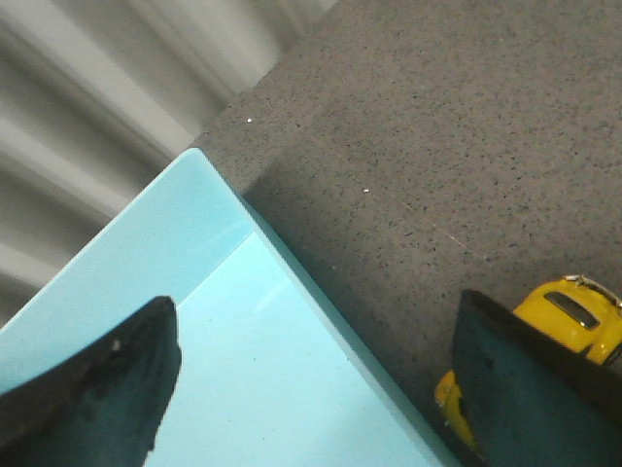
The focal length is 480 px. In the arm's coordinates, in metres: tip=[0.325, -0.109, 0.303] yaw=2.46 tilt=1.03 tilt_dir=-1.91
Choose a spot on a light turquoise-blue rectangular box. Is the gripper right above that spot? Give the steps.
Light turquoise-blue rectangular box: pixel (282, 386)
Where the gripper would land: (414, 420)
Offset right in the picture ≈ -0.111 m
Offset up in the picture ≈ 0.044 m
Picture right, in the arm's axes = (cos(yaw), sin(yaw)) = (cos(2.46), sin(2.46)) = (-0.777, 0.630)
Picture up, in the arm's axes = (-sin(yaw), cos(yaw)) = (-0.630, -0.777)
Move = offset right × picture right + offset up × picture up = -0.111 × (-0.777, 0.630) + 0.044 × (-0.630, -0.777) = (0.059, -0.104) m
Goal = tip + move = (0.325, -0.109) + (0.059, -0.104) = (0.384, -0.213) m
Distance to move = √(0.059² + (-0.104)²) = 0.120 m
Lined up (within 0.02 m)? 0.120 ≥ 0.02, so no
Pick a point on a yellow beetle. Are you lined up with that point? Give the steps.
Yellow beetle: pixel (570, 308)
Where the gripper would land: (414, 420)
Offset right in the picture ≈ 0.066 m
Offset up in the picture ≈ 0.056 m
Picture right, in the arm's axes = (cos(yaw), sin(yaw)) = (cos(2.46), sin(2.46)) = (-0.777, 0.630)
Picture up, in the arm's axes = (-sin(yaw), cos(yaw)) = (-0.630, -0.777)
Move = offset right × picture right + offset up × picture up = 0.066 × (-0.777, 0.630) + 0.056 × (-0.630, -0.777) = (-0.087, -0.002) m
Goal = tip + move = (0.325, -0.109) + (-0.087, -0.002) = (0.238, -0.111) m
Distance to move = √((-0.087)² + (-0.002)²) = 0.087 m
Lined up (within 0.02 m)? 0.087 ≥ 0.02, so no
